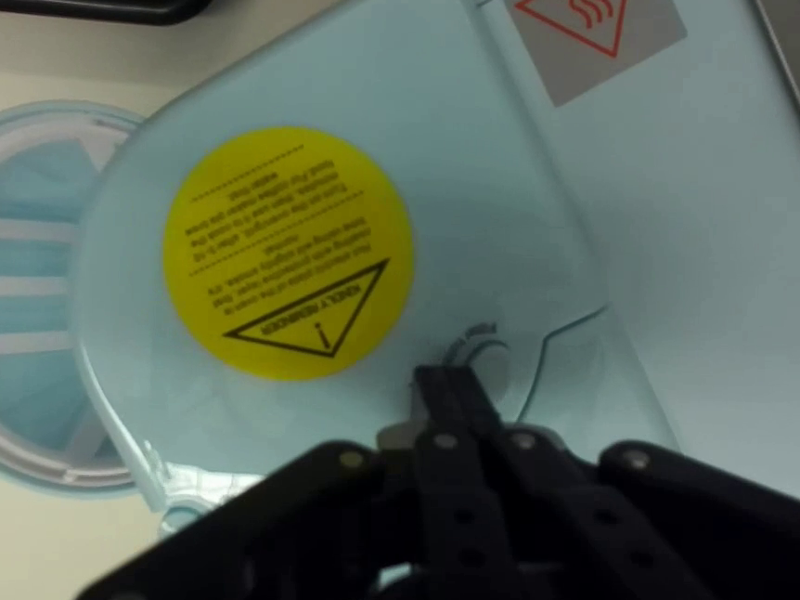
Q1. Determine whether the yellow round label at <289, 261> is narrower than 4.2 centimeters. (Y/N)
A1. N.

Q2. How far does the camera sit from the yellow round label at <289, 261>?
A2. Depth: 17.2 centimeters.

